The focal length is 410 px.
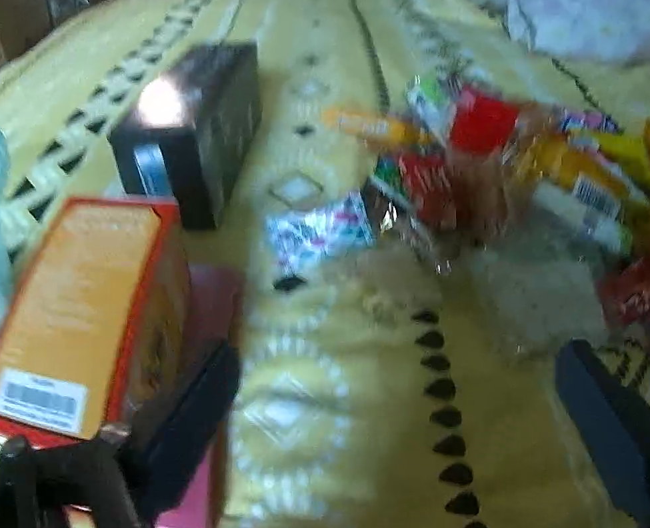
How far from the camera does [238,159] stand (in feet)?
1.169

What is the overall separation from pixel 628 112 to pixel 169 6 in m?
0.999

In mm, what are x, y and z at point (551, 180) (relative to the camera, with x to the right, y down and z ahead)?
(168, -62, 266)

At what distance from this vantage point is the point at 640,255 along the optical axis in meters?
0.251

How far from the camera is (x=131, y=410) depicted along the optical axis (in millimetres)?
142

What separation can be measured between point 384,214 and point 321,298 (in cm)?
7.8

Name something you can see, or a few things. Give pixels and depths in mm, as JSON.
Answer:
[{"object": "pink flat box", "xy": [192, 505], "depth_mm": 172}, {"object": "black box", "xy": [193, 127], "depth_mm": 257}, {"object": "white pillow", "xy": [633, 1], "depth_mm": 498}, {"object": "orange box", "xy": [79, 321], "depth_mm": 151}, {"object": "yellow patterned bed cover", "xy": [373, 481], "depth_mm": 190}]

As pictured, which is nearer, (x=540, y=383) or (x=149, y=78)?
(x=540, y=383)

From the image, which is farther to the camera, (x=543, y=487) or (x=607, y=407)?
(x=543, y=487)

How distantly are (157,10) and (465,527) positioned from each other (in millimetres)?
1083

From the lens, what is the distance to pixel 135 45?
62.8cm

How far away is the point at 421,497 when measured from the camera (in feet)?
0.595

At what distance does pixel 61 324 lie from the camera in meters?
0.148

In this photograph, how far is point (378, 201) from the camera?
29.6cm

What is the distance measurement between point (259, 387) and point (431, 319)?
4.61 inches

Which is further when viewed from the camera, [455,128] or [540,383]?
[455,128]

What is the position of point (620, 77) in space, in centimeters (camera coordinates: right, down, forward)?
(51.3, -33.2, 52.7)

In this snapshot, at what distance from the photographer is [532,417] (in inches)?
8.04
